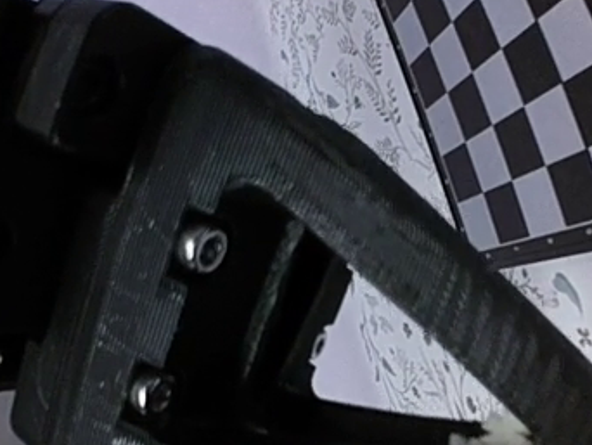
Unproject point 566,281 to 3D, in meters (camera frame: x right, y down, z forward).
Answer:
(0.148, 0.032, 0.299)

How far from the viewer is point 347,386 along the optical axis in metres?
0.681

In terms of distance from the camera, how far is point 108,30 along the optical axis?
0.218 feet

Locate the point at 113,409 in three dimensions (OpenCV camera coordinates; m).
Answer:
(-0.025, 0.025, 0.074)

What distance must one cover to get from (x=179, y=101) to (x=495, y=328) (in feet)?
0.156

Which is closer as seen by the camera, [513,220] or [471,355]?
[471,355]

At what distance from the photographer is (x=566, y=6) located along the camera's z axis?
8.76 inches

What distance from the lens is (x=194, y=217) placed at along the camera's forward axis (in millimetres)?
74

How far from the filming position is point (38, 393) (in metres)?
0.078

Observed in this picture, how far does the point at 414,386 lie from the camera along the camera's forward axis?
1.827 ft

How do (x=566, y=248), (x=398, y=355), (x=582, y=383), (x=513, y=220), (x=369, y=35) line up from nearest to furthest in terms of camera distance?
(x=582, y=383) < (x=566, y=248) < (x=513, y=220) < (x=369, y=35) < (x=398, y=355)

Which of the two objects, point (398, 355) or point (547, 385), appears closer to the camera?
point (547, 385)

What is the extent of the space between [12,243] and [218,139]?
3.0 centimetres

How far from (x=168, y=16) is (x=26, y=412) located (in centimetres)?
70.5

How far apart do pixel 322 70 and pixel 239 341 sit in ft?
1.658

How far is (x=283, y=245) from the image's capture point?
0.085 m

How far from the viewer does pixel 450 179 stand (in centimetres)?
35.9

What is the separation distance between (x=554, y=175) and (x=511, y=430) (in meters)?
0.222

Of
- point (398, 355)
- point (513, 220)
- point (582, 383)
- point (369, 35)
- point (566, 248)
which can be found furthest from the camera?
point (398, 355)

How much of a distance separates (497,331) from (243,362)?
3.8 cm

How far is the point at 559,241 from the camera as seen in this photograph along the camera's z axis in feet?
0.897

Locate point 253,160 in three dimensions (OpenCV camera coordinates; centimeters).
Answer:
(-0.5, -0.8, 7.2)

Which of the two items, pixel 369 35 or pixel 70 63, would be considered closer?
pixel 70 63
